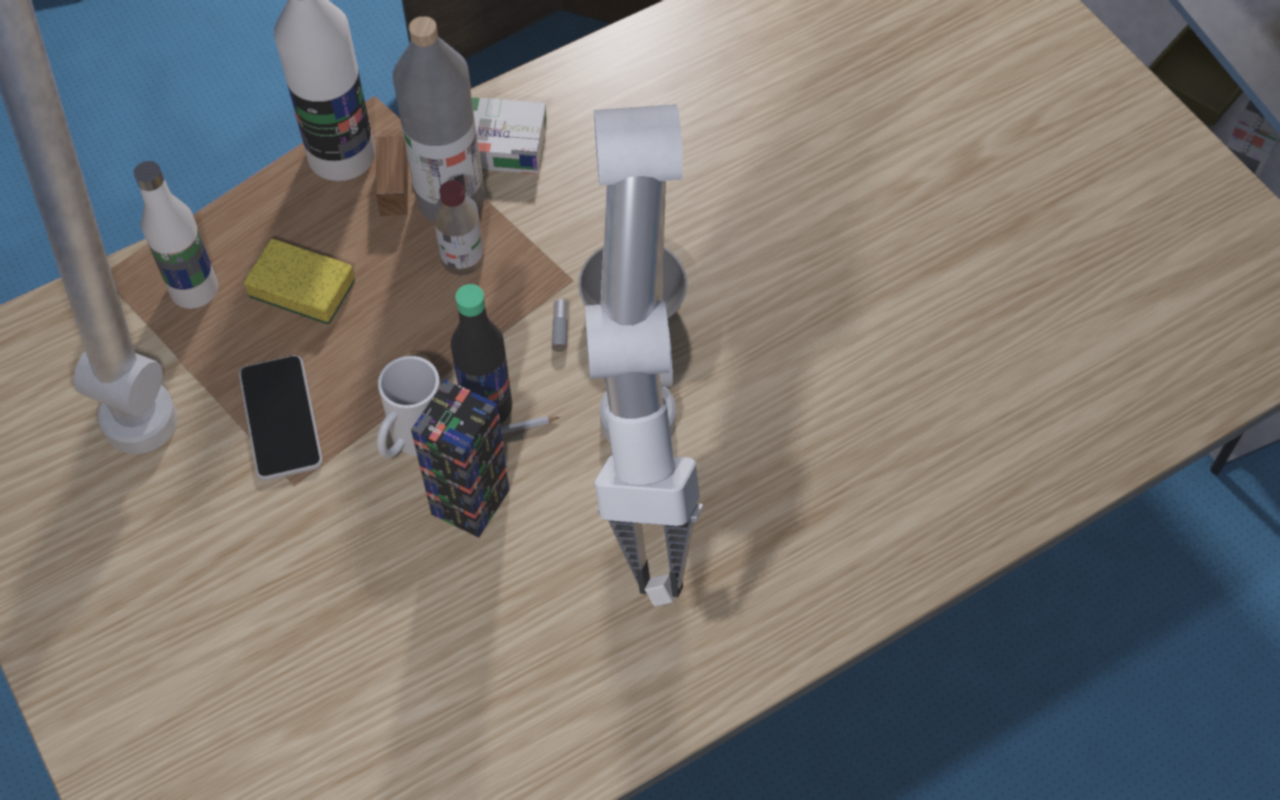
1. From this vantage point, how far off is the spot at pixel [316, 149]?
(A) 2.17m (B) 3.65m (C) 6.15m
(A) 2.17m
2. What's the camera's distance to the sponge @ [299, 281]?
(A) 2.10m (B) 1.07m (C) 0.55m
(A) 2.10m
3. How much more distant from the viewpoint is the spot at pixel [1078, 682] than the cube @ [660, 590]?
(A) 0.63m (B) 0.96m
(B) 0.96m
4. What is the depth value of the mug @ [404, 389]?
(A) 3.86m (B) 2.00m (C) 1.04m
(B) 2.00m
